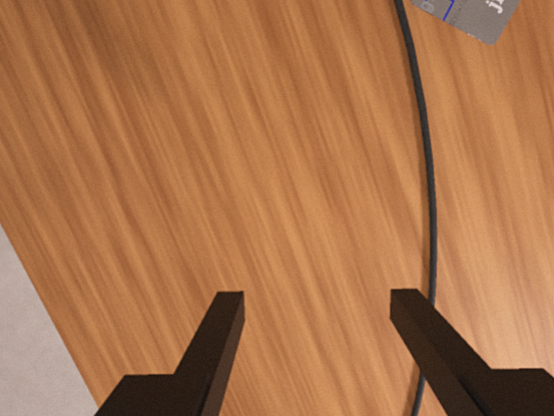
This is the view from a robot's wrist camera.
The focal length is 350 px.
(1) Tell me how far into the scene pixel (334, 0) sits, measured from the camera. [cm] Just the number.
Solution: 19.6
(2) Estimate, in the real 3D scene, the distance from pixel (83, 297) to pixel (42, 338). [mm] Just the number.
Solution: 1173
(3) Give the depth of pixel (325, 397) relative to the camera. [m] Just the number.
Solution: 0.242
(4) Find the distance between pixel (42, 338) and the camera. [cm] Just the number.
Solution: 116.5
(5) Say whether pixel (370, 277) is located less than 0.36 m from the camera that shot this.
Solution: Yes.
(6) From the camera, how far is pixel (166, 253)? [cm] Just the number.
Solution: 23.3
